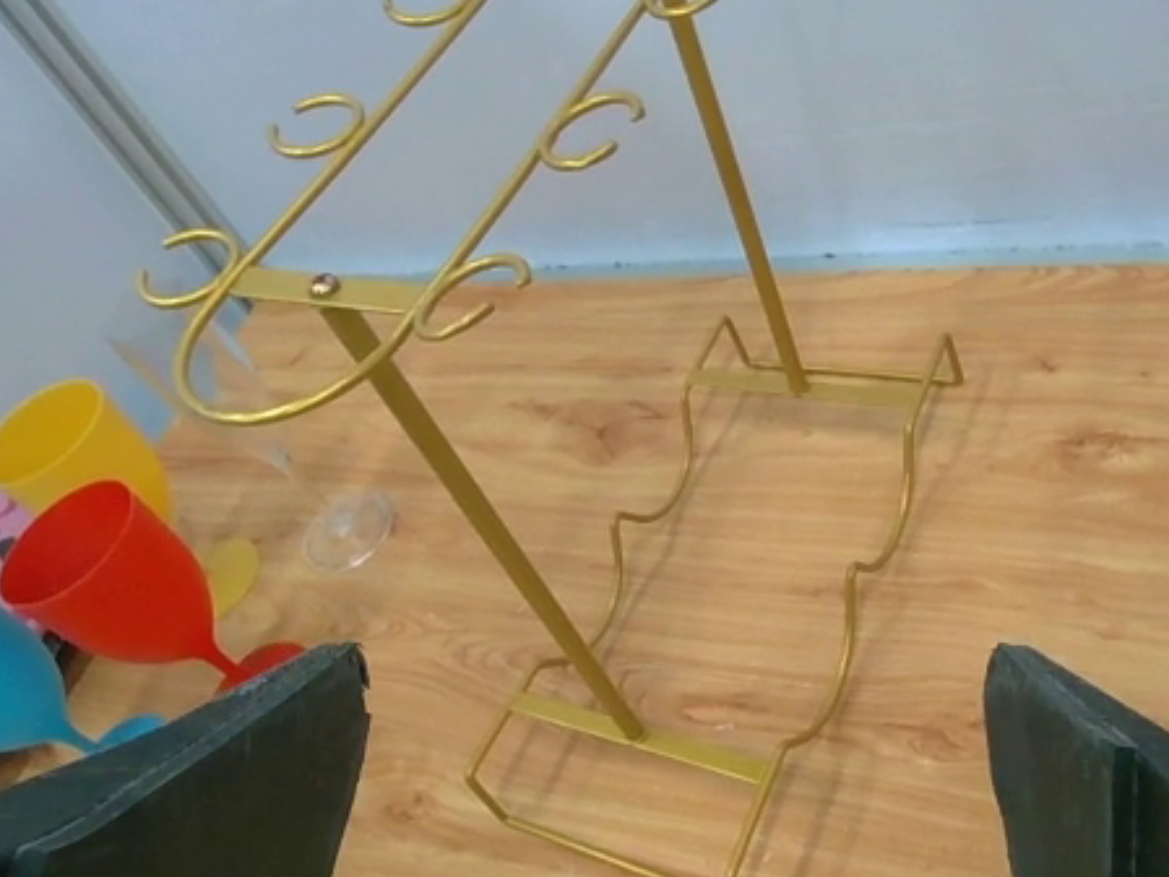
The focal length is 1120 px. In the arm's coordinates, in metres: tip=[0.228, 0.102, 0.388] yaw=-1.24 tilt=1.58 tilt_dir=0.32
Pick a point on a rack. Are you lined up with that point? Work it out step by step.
Rack: pixel (355, 300)
Going straight down, the gripper lands: below the image
Error right in the image ≈ -0.114 m
Error up in the image ≈ 0.174 m
Image right, in the arm's axes = (cos(yaw), sin(yaw)) = (cos(-1.24), sin(-1.24)) = (0.325, -0.946)
Image up, in the arm's axes = (-sin(yaw), cos(yaw)) = (0.946, 0.325)
Move = error right × image right + error up × image up = -0.114 × (0.325, -0.946) + 0.174 × (0.946, 0.325) = (0.128, 0.164) m
Target = tip + move = (0.228, 0.102) + (0.128, 0.164) = (0.356, 0.266) m
Length of the move = √(0.128² + 0.164²) = 0.208 m
Lined up (within 0.02 m)? 0.208 ≥ 0.02, so no
